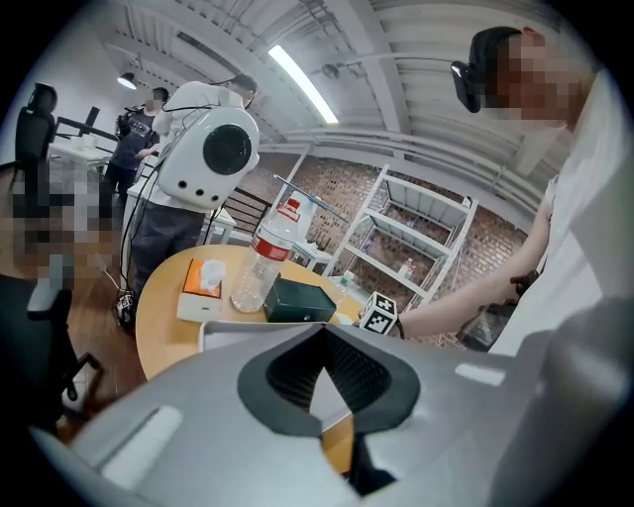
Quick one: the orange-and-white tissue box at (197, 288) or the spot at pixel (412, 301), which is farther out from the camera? the spot at pixel (412, 301)
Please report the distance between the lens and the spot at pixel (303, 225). 0.58 meters
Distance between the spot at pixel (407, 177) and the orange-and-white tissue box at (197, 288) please 2.50 meters
